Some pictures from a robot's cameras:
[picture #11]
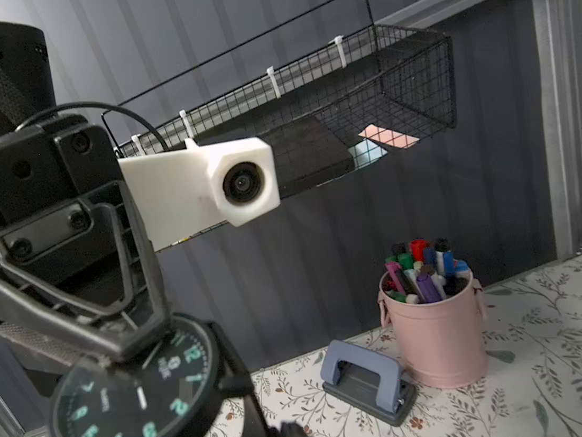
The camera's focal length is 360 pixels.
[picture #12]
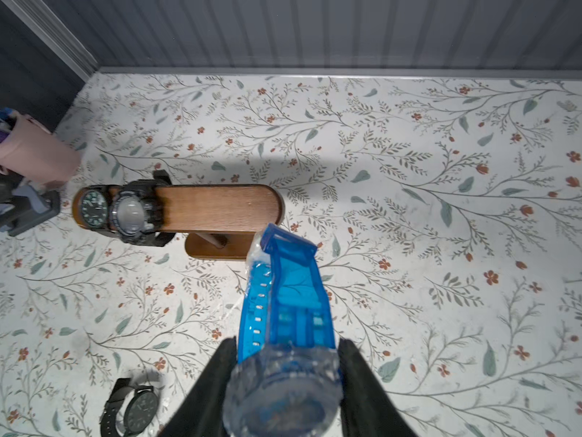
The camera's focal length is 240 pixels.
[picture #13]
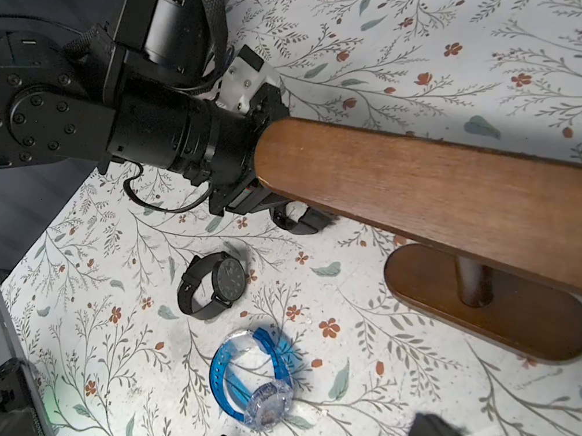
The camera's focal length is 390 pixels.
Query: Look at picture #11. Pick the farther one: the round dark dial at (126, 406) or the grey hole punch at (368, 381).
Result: That would be the grey hole punch.
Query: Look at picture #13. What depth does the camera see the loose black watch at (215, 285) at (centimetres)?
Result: The depth is 36.3 cm.
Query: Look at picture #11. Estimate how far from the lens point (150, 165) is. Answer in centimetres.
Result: Roughly 14.2 cm.
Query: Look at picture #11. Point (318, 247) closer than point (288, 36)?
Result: No
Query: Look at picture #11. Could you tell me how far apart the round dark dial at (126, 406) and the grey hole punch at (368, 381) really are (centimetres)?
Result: roughly 45.7 cm
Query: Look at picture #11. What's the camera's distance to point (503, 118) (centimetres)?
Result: Approximately 60.1 cm.
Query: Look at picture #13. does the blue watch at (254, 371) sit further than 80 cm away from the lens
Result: No
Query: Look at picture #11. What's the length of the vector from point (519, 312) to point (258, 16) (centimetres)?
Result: I get 49.9 cm.
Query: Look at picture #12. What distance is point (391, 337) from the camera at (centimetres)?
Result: The depth is 31.5 cm.
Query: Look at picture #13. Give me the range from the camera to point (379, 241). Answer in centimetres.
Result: About 36.4 cm from the camera.
